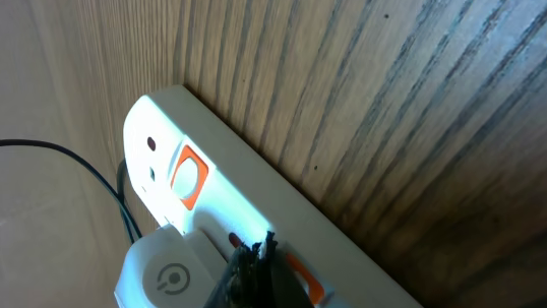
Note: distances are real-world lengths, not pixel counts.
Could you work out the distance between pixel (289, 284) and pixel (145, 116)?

~9.7 cm

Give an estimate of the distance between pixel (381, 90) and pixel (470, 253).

~4.4 cm

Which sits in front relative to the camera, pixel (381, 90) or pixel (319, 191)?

Pixel (381, 90)

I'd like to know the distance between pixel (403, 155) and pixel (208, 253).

~6.9 cm

